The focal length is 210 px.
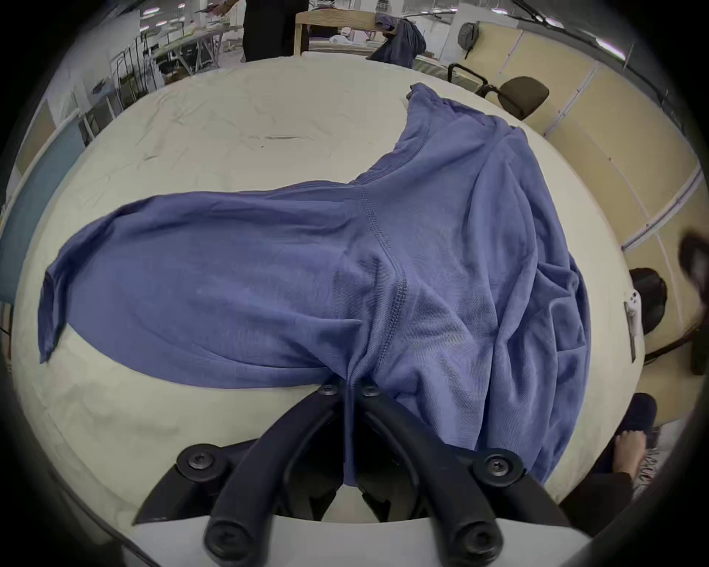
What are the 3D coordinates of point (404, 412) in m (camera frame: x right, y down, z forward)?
(0.020, 0.051, 0.073)

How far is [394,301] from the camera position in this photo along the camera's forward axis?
0.121 m

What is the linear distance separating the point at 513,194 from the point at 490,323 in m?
0.152

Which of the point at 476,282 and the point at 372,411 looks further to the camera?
the point at 476,282

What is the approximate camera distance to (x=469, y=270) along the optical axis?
0.464ft

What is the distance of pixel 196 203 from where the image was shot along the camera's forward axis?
119mm

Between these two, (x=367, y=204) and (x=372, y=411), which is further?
(x=367, y=204)

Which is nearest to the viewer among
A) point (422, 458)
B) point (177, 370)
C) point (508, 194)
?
point (422, 458)

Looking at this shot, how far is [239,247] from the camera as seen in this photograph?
126 millimetres

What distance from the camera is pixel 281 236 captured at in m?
0.131

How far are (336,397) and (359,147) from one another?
21.6cm

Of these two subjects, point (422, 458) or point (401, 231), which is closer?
point (422, 458)

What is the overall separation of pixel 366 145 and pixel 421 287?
16.4 centimetres

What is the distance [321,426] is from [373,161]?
8.17 inches

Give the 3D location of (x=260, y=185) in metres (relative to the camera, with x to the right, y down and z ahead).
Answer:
(-0.077, -0.082, 0.149)

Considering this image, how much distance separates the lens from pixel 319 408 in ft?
0.246

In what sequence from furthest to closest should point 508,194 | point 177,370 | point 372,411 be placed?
point 508,194 > point 177,370 > point 372,411

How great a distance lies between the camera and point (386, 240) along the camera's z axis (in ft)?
0.449

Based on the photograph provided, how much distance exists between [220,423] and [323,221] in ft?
0.520

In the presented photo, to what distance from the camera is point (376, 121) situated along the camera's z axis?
219mm

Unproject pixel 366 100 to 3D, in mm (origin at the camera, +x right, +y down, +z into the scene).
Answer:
(19, -295, 250)

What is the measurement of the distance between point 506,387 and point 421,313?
0.270 ft

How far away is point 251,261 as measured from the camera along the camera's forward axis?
125mm
